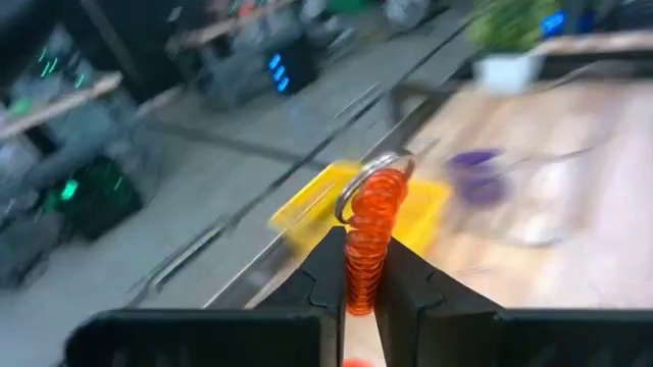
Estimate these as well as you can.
[request] Next: depth of the spot at [290, 117] minus depth of the spot at [20, 278]. Reply in plain English.
[reply] The spot at [290, 117] is 0.9 meters farther back.
[request] Which is nearer in depth, the orange-red spring keychain at pixel [364, 242] or the spot at [155, 202]? Reply in plain English.
[reply] It's the orange-red spring keychain at pixel [364, 242].
[request] The spot at [67, 80] is how far from the camera? Reply in plain English.
[reply] Roughly 2.8 meters.
[request] What is the distance between the camera and the spot at [216, 182]? Reply in plain English.
[reply] 2.4 meters, roughly.
[request] Distance of the spot at [313, 72] from the lens? Reply in plain English.
[reply] Roughly 3.9 meters.
[request] depth from camera for the spot at [105, 136]
Reply in plain English.
[reply] The depth is 2.6 meters.
[request] Using depth, how far is the orange-red spring keychain at pixel [364, 242] from the spot at [155, 202]? Reply in plain English.
[reply] Estimated: 2.7 meters.
